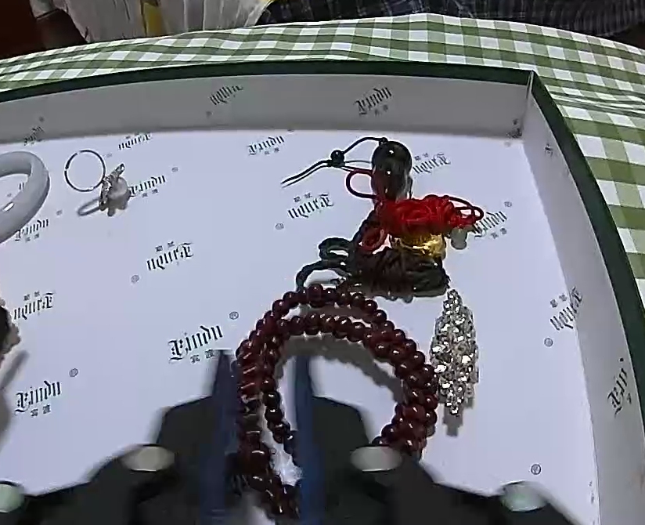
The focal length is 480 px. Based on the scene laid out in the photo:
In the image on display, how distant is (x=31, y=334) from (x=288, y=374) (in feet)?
0.32

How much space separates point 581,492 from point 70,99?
290 millimetres

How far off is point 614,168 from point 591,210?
0.08 m

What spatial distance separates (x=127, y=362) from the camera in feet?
0.49

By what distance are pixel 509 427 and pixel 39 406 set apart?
15.1 cm

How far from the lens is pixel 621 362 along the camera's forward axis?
11.9 centimetres

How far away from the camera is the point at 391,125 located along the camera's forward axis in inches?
8.90

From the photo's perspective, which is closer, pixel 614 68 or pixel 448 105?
pixel 448 105

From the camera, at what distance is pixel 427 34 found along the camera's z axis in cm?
34.4

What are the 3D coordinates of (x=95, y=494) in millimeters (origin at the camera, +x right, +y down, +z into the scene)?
(-36, 38, 65)

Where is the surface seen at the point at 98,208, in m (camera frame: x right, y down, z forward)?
(-0.101, -0.024, 0.201)

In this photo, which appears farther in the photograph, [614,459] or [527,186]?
[527,186]

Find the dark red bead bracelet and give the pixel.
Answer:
[344,328]

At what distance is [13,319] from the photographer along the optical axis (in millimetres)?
161

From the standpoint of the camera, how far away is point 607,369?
0.13 metres

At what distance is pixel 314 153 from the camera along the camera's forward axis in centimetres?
21.8

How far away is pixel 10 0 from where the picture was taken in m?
1.47

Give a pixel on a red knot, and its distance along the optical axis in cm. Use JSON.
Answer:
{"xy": [427, 228], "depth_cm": 17.1}

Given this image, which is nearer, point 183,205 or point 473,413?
point 473,413
